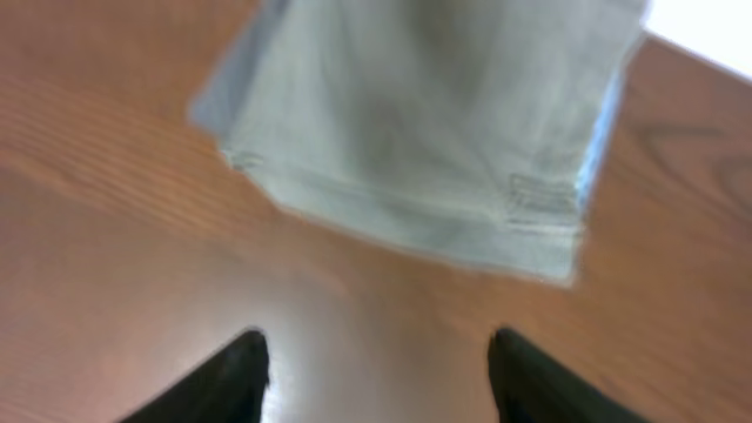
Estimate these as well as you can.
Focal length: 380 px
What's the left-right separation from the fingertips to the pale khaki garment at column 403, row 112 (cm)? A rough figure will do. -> Right: 2 cm
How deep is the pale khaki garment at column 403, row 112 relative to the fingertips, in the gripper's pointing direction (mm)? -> ~229 mm
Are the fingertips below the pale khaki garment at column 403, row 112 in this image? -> Yes
